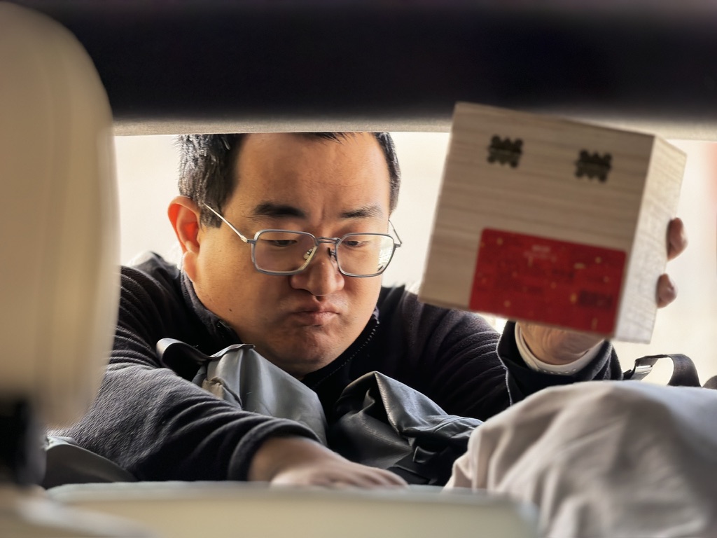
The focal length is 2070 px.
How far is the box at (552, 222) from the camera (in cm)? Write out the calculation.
Edges: (434, 213), (667, 259)
Physical span ≈ 18.6 cm
Span in pixels = √((667 − 434)² + (259 − 213)²) = 237 px
Depth = focal length × physical span / span in pixels = 2070 × 18.6 / 237 = 162.5 cm
